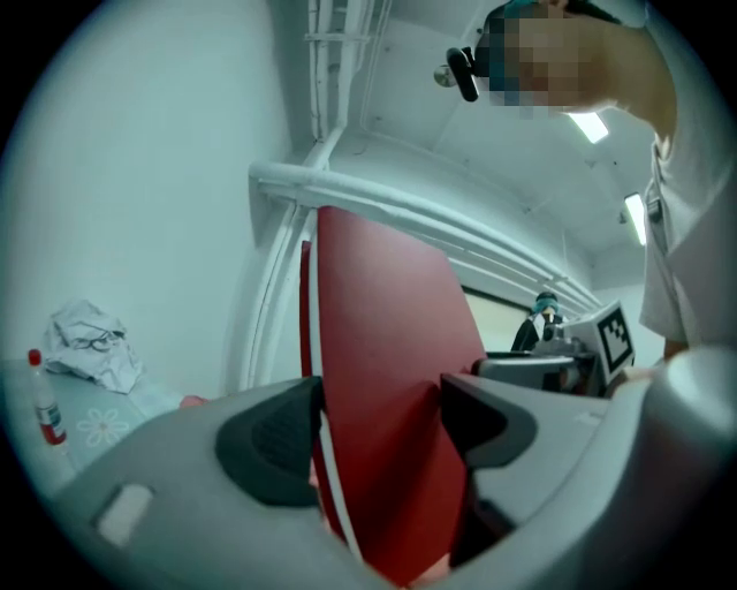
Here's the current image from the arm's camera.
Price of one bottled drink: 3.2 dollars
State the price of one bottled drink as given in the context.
3.2 dollars
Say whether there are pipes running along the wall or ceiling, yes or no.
Yes, there are white pipes along the wall and ceiling.
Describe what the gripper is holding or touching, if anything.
The gripper is holding a large, flat red object with a pale edge.
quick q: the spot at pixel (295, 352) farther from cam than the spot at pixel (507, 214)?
nope
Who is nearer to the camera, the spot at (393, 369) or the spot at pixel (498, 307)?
spot at (393, 369)
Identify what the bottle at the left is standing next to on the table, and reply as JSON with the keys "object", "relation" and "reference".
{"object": "bottle", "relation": "next to", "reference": "crumpled white material"}
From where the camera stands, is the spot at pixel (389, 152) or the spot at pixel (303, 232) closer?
spot at pixel (303, 232)
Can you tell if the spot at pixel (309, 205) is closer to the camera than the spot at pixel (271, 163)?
nope
